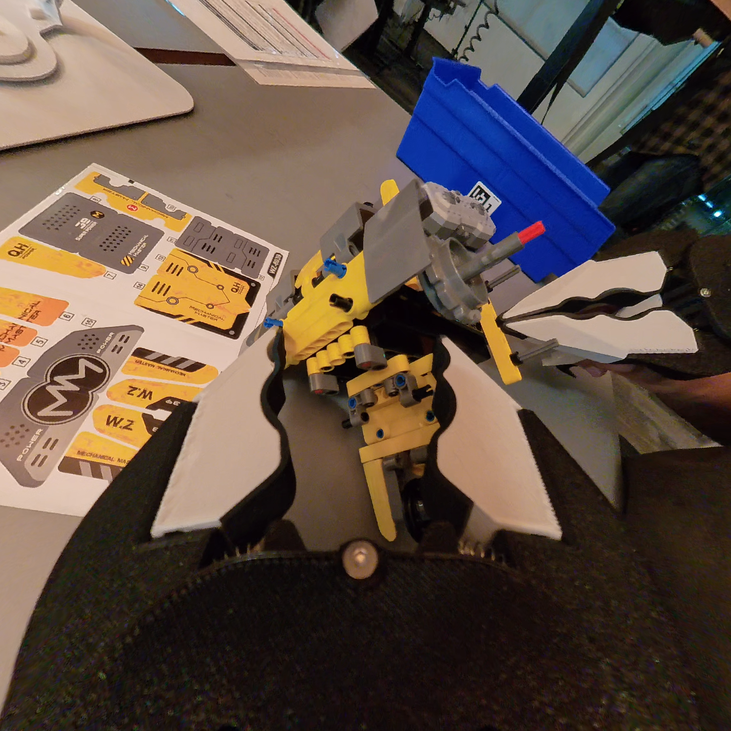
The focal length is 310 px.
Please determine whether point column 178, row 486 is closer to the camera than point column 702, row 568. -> Yes.
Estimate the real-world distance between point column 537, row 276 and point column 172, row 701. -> 19.5in.
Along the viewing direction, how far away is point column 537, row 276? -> 16.7in.
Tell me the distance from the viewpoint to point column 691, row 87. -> 42.1in.
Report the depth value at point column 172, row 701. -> 1.5in.
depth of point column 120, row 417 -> 5.4in.
